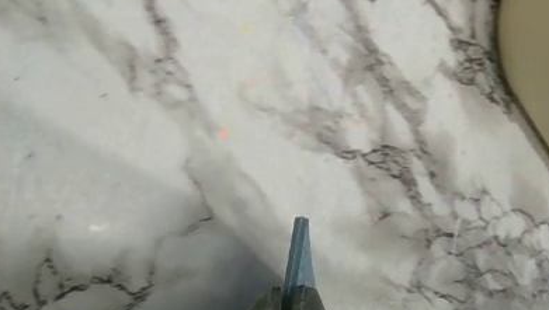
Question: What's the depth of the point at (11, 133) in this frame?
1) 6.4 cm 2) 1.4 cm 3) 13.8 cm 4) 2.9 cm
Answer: 3) 13.8 cm

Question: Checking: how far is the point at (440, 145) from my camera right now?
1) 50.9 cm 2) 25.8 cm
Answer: 2) 25.8 cm

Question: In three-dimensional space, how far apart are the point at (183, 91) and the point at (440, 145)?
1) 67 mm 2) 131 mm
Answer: 2) 131 mm

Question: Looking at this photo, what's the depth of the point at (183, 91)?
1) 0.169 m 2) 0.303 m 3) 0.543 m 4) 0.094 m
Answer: 1) 0.169 m

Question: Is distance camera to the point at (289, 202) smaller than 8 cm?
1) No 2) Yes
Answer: 1) No

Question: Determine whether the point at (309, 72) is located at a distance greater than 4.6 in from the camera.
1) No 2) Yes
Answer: 2) Yes

